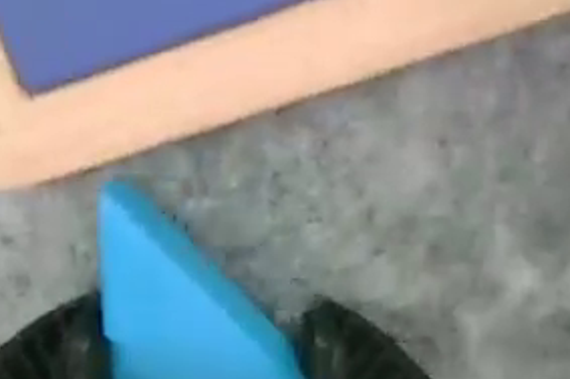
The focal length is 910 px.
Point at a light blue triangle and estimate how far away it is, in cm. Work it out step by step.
Pixel: (188, 373)
Opposite edges: (110, 345), (285, 335)
Size in pixels = √((285 − 110)² + (345 − 335)²) = 175 px
Physical size ≈ 2.2 cm
Distance from the camera = focal length × physical size ÷ size in pixels = 910 × 2.2 ÷ 175 = 11.4 cm
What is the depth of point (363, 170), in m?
0.113
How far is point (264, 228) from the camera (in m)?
0.116
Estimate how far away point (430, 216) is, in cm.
11.6
